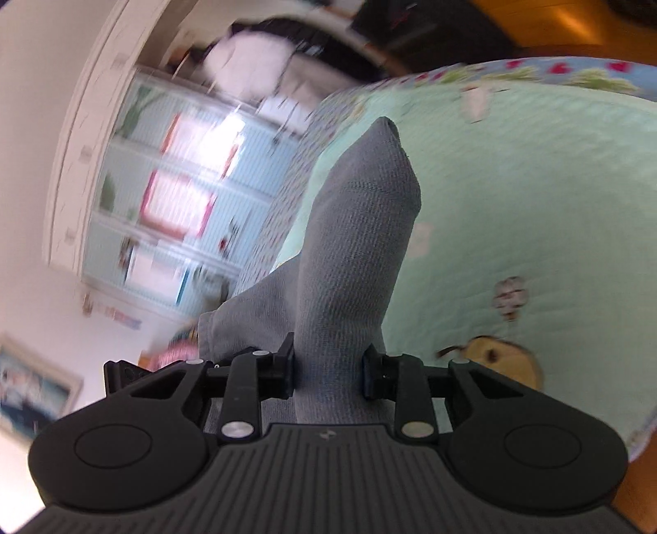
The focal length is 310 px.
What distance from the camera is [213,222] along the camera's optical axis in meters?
2.546

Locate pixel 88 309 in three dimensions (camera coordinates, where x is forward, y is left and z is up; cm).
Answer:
(221.2, 229.3, -39.2)

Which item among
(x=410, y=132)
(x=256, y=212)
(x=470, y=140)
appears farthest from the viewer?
(x=256, y=212)

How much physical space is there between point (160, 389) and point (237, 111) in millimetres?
2582

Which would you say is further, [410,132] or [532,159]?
[410,132]

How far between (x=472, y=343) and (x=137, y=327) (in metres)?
2.973

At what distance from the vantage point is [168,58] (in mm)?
2022

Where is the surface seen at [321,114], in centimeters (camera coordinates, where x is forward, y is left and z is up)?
(136.3, 5.0, 74.4)

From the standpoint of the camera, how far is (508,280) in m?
0.222

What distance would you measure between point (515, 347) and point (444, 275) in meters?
0.115

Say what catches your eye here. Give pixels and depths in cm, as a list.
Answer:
- cloth [357, 263]: 12.3 cm
- bedspread [534, 185]: 21.5 cm

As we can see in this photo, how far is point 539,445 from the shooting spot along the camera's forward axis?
4.6 centimetres

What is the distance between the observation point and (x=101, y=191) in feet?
7.053

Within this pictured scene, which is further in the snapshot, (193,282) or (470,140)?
(193,282)

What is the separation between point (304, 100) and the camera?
221.6 cm

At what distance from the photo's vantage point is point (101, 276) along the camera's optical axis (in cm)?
248.6

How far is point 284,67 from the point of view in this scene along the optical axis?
6.161 ft

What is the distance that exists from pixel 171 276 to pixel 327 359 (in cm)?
297.9
